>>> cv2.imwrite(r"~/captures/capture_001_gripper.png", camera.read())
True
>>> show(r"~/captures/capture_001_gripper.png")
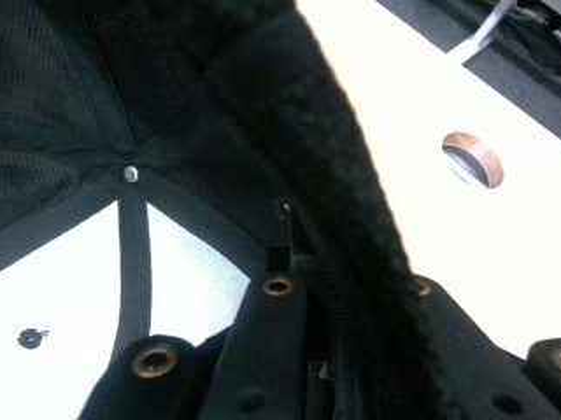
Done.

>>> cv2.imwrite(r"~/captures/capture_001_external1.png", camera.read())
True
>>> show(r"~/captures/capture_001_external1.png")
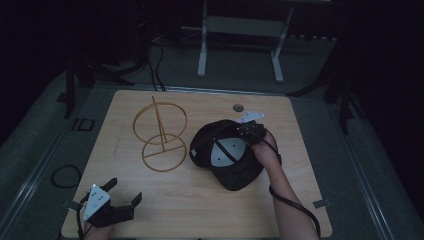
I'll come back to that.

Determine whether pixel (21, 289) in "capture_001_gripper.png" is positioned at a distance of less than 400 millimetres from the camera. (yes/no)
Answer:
yes
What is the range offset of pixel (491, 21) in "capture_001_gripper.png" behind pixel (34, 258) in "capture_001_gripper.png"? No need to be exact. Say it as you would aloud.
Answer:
one thousand one hundred sixty-three millimetres
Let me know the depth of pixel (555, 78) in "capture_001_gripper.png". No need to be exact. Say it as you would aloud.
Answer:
one thousand four hundred ninety millimetres
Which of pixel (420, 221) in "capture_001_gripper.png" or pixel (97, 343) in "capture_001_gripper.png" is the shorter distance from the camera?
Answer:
pixel (97, 343) in "capture_001_gripper.png"
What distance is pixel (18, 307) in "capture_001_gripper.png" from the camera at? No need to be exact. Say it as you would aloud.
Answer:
one hundred fifty-nine millimetres
